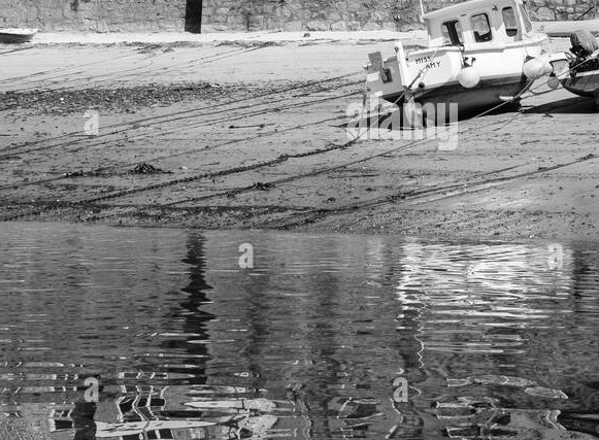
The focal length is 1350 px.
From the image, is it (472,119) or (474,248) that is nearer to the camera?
(474,248)

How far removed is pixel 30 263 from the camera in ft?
42.2

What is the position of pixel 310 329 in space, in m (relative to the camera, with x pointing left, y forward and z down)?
(-0.08, 9.18, 0.74)

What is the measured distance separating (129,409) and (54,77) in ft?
71.6

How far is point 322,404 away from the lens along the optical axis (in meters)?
6.88

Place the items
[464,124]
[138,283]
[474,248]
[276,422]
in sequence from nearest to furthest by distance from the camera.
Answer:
[276,422] < [138,283] < [474,248] < [464,124]

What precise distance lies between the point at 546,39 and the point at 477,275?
426 inches

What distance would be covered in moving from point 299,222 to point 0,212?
405cm

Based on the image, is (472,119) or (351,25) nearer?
(472,119)

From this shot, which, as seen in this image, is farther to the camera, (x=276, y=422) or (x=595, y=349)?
(x=595, y=349)

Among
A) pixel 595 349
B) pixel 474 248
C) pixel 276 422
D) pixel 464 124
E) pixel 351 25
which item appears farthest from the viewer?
pixel 351 25

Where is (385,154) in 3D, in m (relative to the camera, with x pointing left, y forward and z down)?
(-1.20, 18.91, -0.92)

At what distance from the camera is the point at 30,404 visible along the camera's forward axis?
22.8 feet

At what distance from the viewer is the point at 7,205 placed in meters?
17.9

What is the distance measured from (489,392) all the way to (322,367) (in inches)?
45.0

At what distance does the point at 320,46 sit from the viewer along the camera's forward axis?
91.8ft

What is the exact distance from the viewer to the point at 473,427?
20.8 feet

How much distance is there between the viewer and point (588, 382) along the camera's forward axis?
729 centimetres

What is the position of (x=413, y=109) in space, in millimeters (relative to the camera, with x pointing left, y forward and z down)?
(-1739, 20505, -1678)

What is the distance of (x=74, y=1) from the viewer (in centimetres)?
3504

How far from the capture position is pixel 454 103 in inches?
823

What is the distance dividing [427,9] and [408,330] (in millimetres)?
23236

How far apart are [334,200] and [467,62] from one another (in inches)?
196
